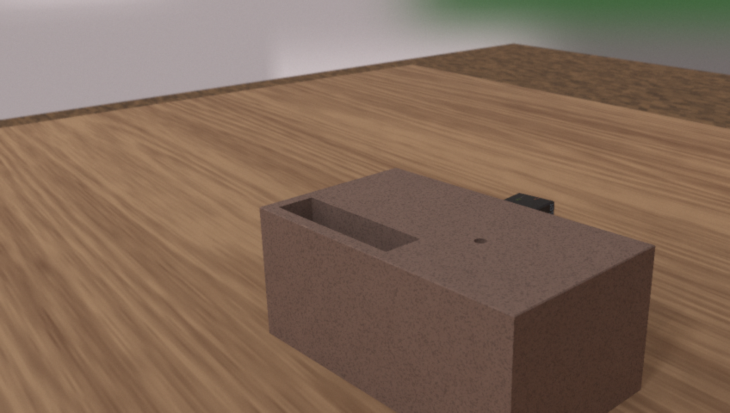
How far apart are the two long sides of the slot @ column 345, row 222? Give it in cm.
2.1

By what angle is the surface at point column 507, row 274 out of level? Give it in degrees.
0

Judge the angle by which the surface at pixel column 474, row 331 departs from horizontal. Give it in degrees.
90

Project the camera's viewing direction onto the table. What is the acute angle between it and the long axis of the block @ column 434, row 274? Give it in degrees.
40

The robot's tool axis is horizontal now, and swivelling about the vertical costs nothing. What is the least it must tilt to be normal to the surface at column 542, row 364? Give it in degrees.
0

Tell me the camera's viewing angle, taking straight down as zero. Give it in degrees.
70

